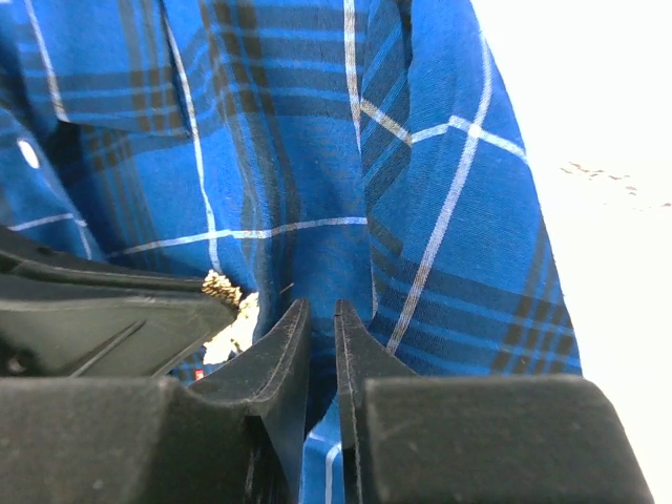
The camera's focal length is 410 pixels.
9 cm — is the spot at pixel column 649, row 244 closer than that to the camera? (Y/N)
Answer:
N
From this vantage point, how far off is the spot at pixel column 331, row 78, in cm? No need to be exact.
Answer:
15 cm
camera to the spot at pixel column 109, row 303 distance pls
(in cm) No need to be exact.
Answer:
16 cm
what is distance of the spot at pixel column 82, row 275 to the camera
(in cm) No need to be exact.
Answer:
17 cm
Looking at this photo, what's the depth of the spot at pixel column 588, row 488, in cm? No need to be exact.
Answer:
3 cm
Could you estimate how far the spot at pixel column 215, row 99 is from the camera, in cm? No need to be exact.
Answer:
16 cm
Report the depth value at the spot at pixel column 298, row 410. (in cm) No need to be exact.
Answer:
10 cm
